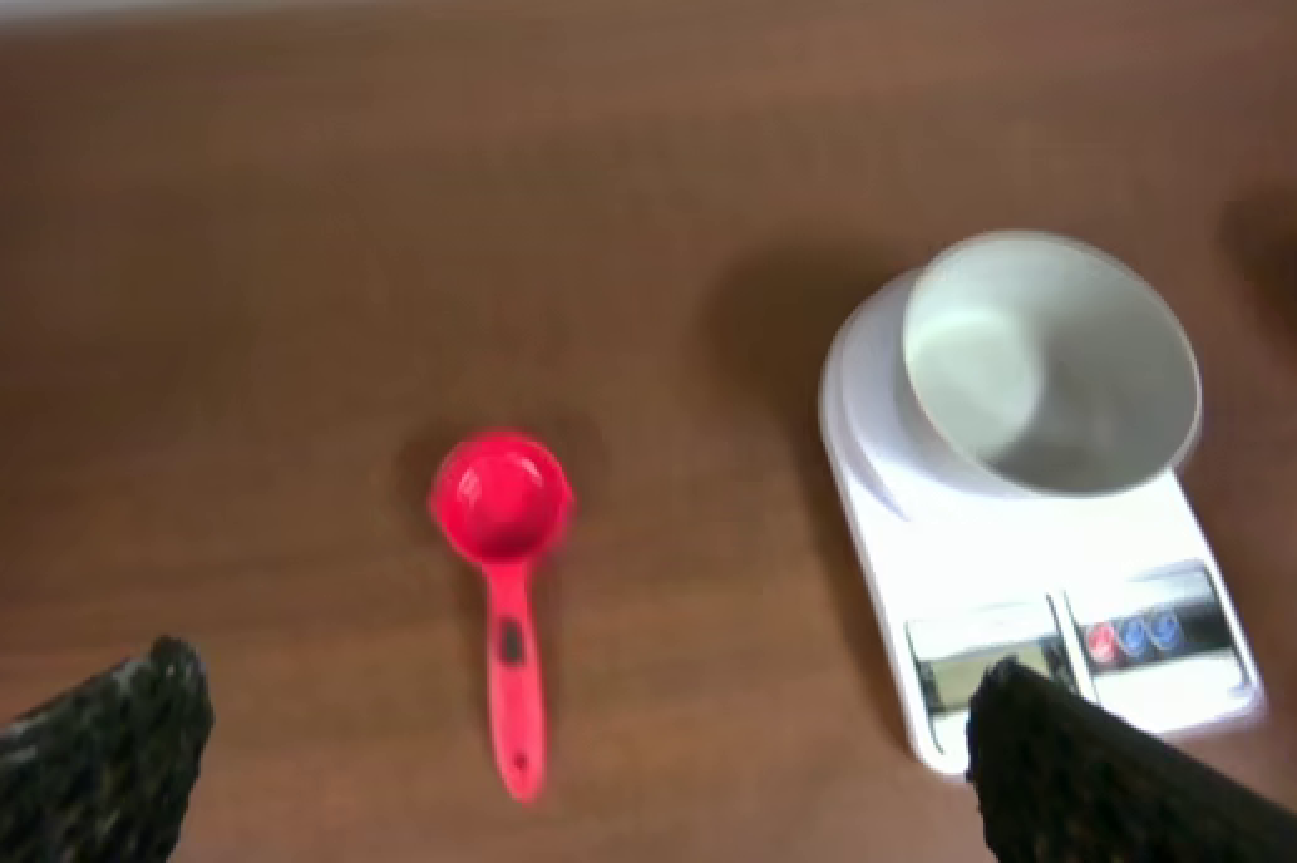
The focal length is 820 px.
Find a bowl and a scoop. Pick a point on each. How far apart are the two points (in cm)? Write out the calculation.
Bowl: pixel (1047, 365), depth ≈ 38.4 cm
Scoop: pixel (497, 497), depth ≈ 38.4 cm
Difference in the image plane ≈ 26.7 cm
Depth difference = 38.4 - 38.4 = 0.0 cm
Total distance = √(difference in the image plane² + depth difference²) = √(26.7² + 0.0²) = 26.7 cm
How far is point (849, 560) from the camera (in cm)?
38.7
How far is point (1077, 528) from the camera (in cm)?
36.9
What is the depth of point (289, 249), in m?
0.460
